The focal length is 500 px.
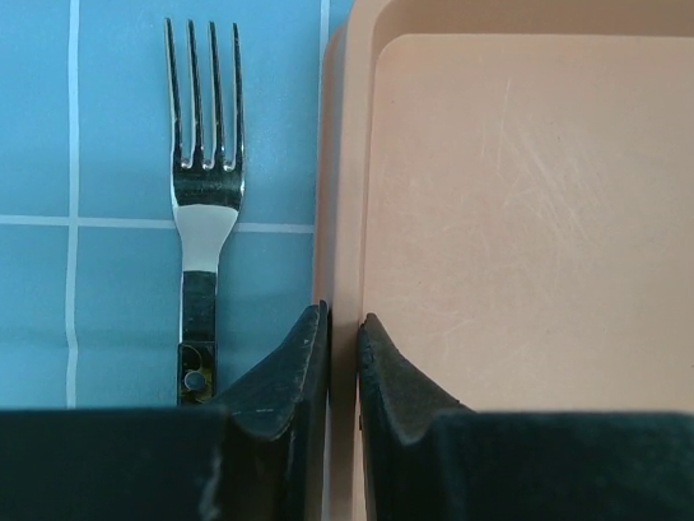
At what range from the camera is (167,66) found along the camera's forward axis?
0.535ft

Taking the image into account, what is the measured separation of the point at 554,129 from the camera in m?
0.17

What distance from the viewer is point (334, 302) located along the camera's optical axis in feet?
0.46

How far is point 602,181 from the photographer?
167 millimetres

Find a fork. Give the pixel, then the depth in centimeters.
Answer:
(203,195), 16.6 centimeters

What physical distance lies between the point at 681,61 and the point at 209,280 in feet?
0.58

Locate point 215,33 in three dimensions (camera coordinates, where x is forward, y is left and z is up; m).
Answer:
(0.164, 0.043, 0.075)

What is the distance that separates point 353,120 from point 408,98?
3.0cm

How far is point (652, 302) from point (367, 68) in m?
0.12

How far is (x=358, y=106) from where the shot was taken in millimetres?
139

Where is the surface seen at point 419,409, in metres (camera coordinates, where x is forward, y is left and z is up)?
(0.078, -0.011, -0.023)

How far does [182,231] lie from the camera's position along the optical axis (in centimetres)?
16.6

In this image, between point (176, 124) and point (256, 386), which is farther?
point (176, 124)

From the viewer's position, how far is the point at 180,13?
0.539 feet

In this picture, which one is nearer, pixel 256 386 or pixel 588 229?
pixel 256 386

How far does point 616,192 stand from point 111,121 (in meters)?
0.17

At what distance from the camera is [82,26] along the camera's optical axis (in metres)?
0.16
